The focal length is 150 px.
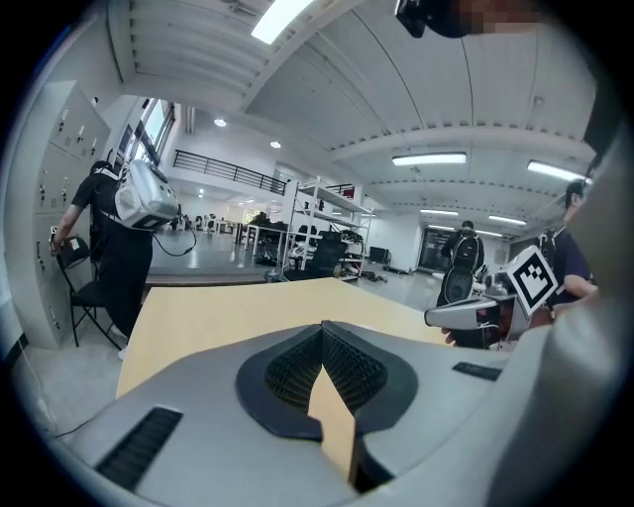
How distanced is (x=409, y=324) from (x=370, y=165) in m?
3.441

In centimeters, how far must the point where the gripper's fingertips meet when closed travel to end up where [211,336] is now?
35.8

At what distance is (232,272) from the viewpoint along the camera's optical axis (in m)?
2.061

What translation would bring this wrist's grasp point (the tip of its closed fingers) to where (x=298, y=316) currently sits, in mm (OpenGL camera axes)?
(-77, -167, -378)

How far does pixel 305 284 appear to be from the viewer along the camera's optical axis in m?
0.807

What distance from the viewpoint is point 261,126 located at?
1.782 metres

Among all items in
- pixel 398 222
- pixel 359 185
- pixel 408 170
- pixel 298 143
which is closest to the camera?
pixel 298 143

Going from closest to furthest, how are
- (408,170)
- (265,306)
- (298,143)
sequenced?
(265,306) < (298,143) < (408,170)

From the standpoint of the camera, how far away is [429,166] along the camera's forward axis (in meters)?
2.358

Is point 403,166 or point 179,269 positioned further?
point 403,166

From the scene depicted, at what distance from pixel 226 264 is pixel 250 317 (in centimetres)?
221.2

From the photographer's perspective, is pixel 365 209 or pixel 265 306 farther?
pixel 365 209

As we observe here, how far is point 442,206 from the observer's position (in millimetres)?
4143

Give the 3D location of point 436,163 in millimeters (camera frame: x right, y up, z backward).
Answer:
(2255, 1706, -2177)

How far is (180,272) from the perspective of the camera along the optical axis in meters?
1.579

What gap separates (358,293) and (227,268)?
2.033 meters

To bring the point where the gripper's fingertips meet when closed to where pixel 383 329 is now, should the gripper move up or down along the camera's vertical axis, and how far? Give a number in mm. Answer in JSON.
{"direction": "down", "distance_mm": 224}

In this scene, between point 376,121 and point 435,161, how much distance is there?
1040 mm

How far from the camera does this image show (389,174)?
3.177 meters

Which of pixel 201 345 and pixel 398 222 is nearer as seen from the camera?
pixel 201 345

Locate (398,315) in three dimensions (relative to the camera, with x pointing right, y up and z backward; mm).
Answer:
(360, -284, -597)

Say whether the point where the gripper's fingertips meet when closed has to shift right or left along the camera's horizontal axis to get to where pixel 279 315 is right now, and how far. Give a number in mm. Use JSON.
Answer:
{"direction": "left", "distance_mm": 138}

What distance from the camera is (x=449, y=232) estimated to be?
476.4 cm

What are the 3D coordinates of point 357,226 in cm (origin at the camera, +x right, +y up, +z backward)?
(89.1, 61.3, -338.4)

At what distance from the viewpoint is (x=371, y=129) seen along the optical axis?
1845 mm

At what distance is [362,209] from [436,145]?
194.8 cm

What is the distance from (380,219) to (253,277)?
4985mm
